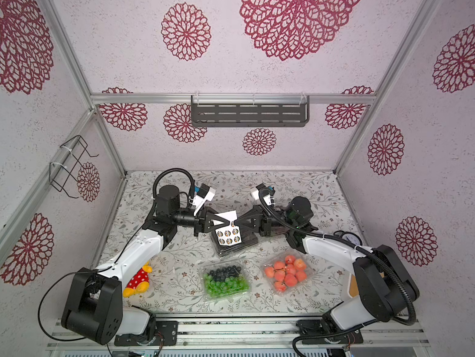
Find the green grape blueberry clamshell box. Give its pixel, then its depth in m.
(220, 281), 0.830 m
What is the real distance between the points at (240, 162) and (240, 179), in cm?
10.1
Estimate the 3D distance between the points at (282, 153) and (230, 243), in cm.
67.6
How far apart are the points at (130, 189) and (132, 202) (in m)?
0.093
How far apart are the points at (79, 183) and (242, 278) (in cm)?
73.7
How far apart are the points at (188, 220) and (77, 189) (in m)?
0.537
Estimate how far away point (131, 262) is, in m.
0.497
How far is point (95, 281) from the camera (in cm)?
45.6
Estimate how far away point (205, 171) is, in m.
1.245
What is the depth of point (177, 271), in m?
0.893
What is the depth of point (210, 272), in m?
0.864
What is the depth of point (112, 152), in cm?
114.0
